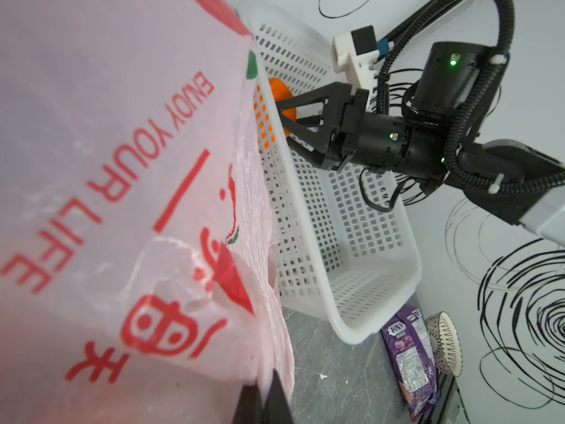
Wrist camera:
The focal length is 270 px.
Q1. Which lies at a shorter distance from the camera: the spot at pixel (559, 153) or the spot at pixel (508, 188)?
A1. The spot at pixel (508, 188).

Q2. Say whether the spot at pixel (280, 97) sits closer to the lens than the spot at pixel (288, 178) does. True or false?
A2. False.

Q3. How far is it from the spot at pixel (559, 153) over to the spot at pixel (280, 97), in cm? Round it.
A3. 56 centimeters.

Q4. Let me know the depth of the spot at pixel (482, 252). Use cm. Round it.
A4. 64 centimeters.

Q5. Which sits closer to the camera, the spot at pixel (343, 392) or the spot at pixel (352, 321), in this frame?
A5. The spot at pixel (352, 321).

